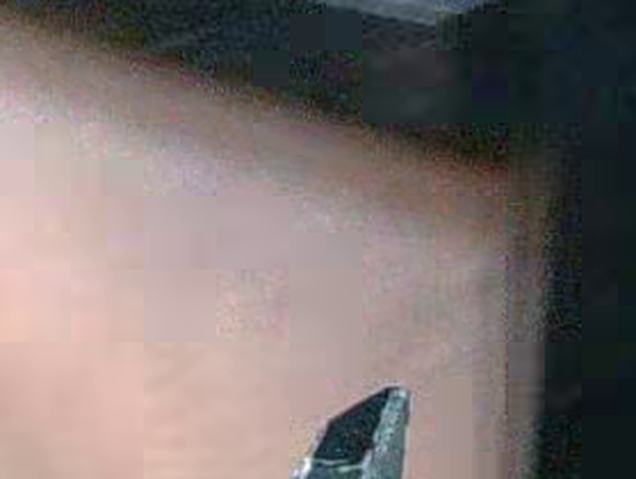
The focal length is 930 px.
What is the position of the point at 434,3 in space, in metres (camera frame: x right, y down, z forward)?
(0.037, -0.074, 0.295)

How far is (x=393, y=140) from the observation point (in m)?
0.334

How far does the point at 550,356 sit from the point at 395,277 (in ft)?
0.287

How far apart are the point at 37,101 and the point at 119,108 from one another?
0.265 ft

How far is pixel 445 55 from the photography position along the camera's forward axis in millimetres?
298

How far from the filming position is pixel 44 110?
1.749 ft

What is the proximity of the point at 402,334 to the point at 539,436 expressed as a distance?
8.3 centimetres

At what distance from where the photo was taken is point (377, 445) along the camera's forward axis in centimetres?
9.1

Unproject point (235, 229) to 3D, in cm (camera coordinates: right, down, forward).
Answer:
(-3.7, -0.4, 44.6)

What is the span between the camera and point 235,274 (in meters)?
0.464

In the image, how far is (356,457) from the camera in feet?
0.291

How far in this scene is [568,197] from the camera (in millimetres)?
271

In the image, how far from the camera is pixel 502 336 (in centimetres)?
33.0

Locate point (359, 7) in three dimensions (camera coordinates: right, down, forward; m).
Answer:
(0.015, -0.078, 0.321)

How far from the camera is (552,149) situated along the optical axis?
268 mm
